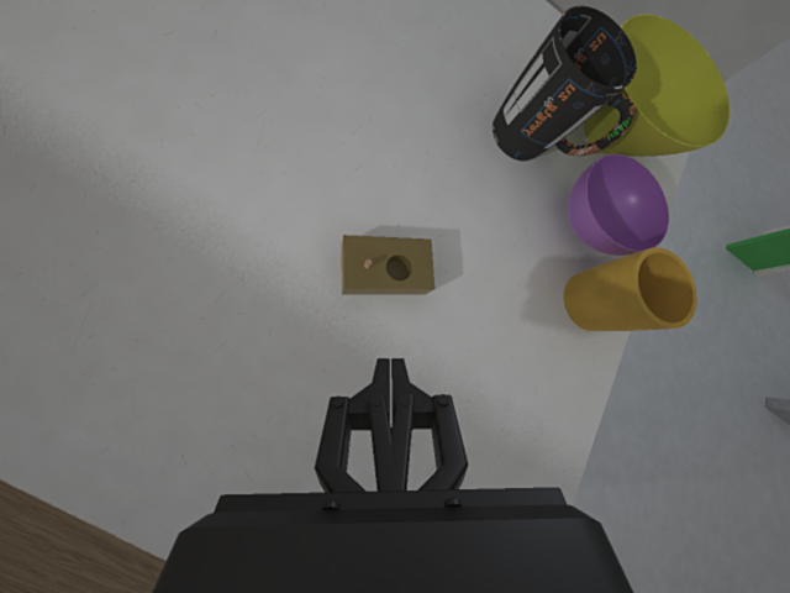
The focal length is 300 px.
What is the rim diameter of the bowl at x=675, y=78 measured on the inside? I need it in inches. roughly 5.3 inches
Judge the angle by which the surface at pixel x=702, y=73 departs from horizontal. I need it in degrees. roughly 74°
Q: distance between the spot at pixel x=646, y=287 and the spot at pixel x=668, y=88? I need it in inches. roughly 9.1 inches
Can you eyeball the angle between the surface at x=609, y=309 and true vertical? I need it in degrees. roughly 2°
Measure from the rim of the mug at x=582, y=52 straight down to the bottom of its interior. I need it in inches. roughly 3.6 inches
